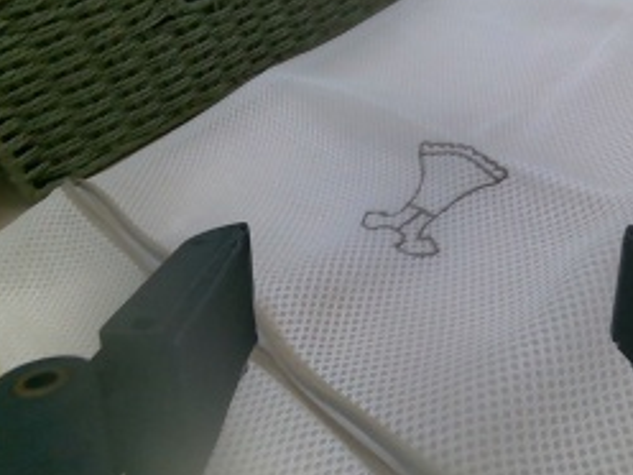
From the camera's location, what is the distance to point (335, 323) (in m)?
0.236

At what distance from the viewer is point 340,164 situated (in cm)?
32.2

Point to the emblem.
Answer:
[435,197]

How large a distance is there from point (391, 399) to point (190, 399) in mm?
143

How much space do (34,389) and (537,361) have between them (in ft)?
0.571

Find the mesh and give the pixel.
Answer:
(560, 174)

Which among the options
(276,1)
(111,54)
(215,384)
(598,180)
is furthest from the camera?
(276,1)

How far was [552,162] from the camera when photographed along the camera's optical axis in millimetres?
278

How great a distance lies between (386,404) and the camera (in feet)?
0.662

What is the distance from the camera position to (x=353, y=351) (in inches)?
8.80

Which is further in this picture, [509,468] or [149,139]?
[149,139]

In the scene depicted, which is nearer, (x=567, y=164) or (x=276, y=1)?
(x=567, y=164)

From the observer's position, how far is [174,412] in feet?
0.235

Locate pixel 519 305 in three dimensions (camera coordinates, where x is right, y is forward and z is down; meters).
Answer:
(0.083, 0.218, 0.028)

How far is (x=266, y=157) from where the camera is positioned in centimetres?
34.7

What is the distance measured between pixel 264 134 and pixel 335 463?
0.754 ft

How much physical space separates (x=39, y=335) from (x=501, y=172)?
23.9cm

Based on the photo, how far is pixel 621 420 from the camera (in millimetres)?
173

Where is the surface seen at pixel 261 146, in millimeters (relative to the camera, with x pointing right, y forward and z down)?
(-34, 356, -57)
